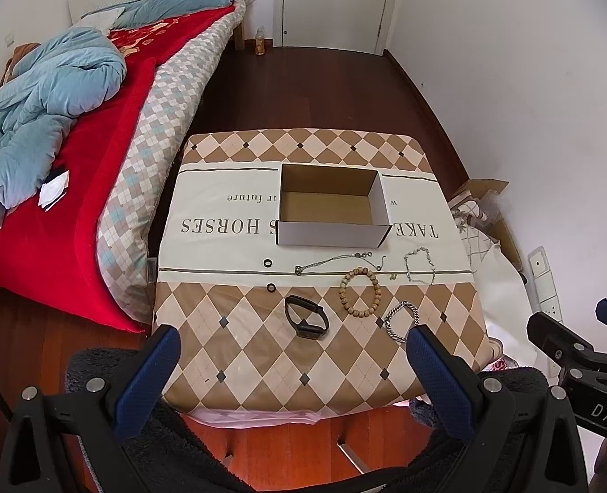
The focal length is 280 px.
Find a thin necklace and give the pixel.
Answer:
[337,259]

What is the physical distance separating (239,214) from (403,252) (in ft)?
1.000

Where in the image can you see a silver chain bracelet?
(401, 322)

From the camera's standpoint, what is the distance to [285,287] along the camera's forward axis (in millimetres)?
426

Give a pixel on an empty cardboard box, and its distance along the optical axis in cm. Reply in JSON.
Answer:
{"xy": [333, 207], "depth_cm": 50.6}

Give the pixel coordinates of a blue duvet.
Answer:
[22,131]

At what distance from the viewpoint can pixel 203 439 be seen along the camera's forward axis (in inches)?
24.86

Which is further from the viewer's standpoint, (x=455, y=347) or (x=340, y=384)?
(x=455, y=347)

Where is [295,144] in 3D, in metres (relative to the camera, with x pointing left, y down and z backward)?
(0.017, -0.228, -0.583)

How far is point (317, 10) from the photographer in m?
1.536

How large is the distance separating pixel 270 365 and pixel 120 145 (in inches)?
22.34

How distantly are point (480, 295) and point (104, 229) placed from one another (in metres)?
0.991

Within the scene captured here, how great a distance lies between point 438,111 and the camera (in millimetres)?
1318

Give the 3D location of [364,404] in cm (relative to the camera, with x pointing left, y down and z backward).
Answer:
(-9.3, 23.7, -35.7)

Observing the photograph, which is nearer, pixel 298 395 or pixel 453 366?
pixel 453 366

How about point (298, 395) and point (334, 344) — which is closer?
point (298, 395)

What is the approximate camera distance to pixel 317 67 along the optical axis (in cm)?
165.3

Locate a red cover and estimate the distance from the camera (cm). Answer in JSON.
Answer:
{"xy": [58, 220], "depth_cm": 38.4}

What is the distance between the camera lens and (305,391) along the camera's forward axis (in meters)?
0.353

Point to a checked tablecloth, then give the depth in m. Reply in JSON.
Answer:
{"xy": [246, 354], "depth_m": 0.372}

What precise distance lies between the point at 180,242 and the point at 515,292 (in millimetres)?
968

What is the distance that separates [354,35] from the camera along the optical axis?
5.726 feet

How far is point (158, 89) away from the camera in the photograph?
640 mm
